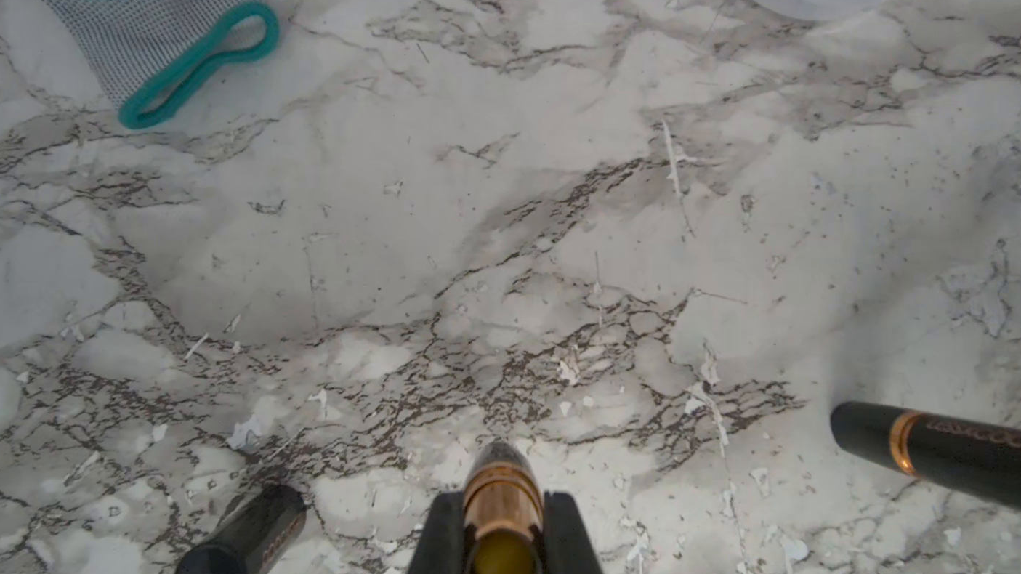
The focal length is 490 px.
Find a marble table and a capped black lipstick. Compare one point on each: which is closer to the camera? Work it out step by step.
Marble table: at (469, 172), depth ≈ 19.4 cm
Capped black lipstick: at (995, 474), depth ≈ 13.0 cm
Compare the depths: 13.0 < 19.4
Answer: capped black lipstick
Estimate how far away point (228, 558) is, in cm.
13.1
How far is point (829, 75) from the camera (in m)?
0.207
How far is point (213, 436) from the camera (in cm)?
17.6
